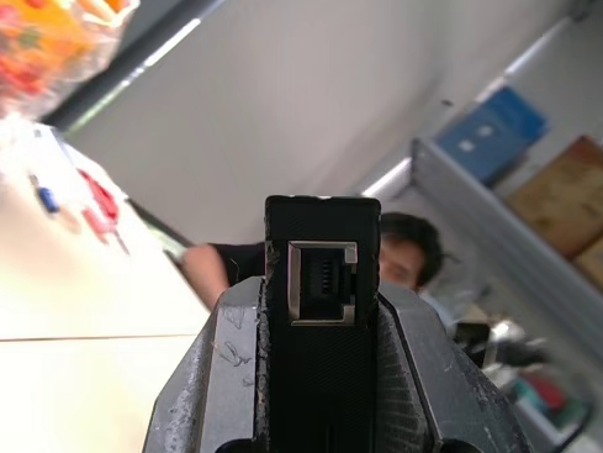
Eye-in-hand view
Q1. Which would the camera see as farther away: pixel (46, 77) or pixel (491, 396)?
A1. pixel (46, 77)

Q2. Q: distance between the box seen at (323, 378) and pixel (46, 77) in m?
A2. 0.394

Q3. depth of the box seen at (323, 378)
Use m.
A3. 0.085

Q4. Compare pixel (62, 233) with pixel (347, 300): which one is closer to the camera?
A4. pixel (347, 300)

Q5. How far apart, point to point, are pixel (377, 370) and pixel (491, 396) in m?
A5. 0.023

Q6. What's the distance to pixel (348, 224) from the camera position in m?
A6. 0.092

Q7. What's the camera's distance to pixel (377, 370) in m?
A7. 0.085

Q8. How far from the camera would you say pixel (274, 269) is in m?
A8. 0.087

